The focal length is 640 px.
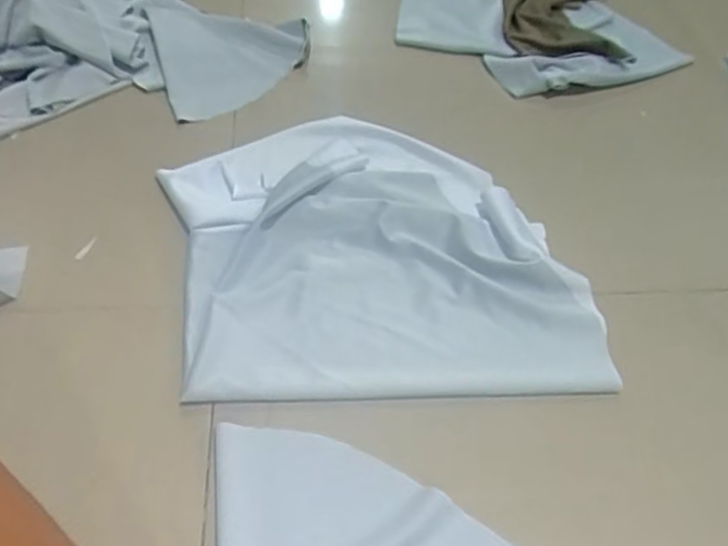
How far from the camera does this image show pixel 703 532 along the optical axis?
46.0cm

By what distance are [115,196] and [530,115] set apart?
0.483 meters

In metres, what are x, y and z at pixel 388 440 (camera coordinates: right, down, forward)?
(0.018, 0.123, 0.473)

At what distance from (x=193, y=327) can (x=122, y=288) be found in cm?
7.2

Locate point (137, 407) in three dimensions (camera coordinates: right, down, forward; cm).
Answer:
(-16.0, 9.5, 46.2)

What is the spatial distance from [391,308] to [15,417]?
0.925 ft

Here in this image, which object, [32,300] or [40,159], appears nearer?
[32,300]

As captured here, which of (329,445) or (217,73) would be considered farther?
(217,73)

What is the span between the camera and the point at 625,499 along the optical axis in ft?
1.546

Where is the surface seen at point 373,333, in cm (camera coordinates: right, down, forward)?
(0.8, 4.8, 51.1)

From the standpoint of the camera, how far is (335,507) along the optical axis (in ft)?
1.375

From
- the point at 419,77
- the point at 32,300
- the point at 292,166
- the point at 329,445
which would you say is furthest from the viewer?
the point at 419,77

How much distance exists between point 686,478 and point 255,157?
0.459 m

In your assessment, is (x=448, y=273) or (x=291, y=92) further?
(x=291, y=92)

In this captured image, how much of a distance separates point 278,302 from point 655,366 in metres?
0.307

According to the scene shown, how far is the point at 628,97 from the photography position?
2.505 ft

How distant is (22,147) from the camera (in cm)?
62.3

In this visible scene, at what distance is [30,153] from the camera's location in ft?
2.034

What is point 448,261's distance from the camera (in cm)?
55.0

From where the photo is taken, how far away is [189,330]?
19.52 inches

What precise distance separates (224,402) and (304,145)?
0.275 meters

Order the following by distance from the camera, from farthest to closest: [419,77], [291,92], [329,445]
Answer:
[419,77] > [291,92] > [329,445]

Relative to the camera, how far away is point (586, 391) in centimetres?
48.8
